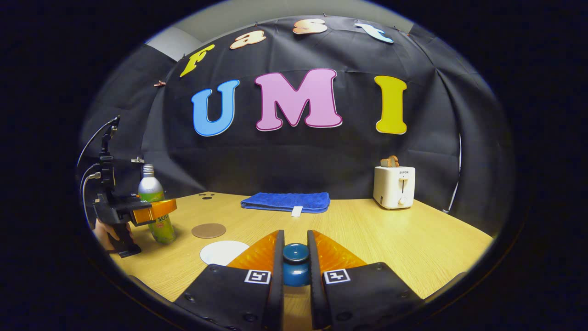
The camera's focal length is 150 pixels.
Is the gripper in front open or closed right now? Partly open, around a blue object
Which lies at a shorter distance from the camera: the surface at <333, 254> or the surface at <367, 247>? The surface at <333, 254>
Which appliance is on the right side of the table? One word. Toaster
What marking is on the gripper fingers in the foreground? Each finger has a square black-and-white fiducial tag on it.
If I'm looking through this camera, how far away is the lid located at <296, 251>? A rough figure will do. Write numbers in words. Ten centimetres
